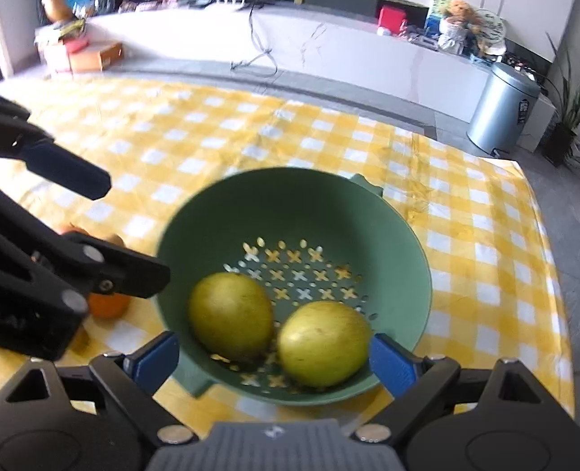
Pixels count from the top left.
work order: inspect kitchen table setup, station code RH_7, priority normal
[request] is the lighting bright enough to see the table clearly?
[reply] yes, the scene is brightly lit and the table is easy to see.
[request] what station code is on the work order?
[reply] the station code on the work order is RH_7.
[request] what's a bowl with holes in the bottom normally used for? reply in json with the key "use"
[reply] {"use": "draining or rinsing food"}
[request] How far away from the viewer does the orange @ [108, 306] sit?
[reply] Around 246 millimetres.
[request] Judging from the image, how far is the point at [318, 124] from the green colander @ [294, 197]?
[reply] Around 243 millimetres.
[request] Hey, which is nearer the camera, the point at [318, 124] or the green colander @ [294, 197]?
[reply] The green colander @ [294, 197].
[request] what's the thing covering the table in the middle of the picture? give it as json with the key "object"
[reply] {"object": "checked tablecloth"}
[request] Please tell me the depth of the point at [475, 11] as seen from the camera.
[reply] Around 1231 millimetres.
